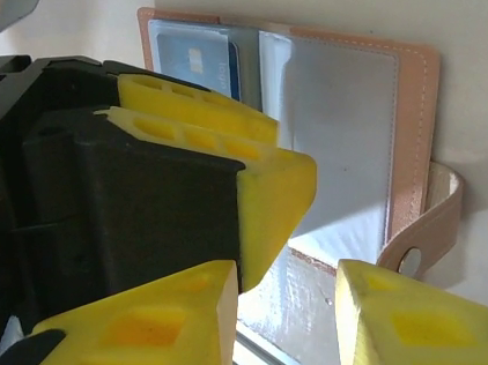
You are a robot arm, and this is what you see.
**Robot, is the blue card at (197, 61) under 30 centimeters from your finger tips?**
yes

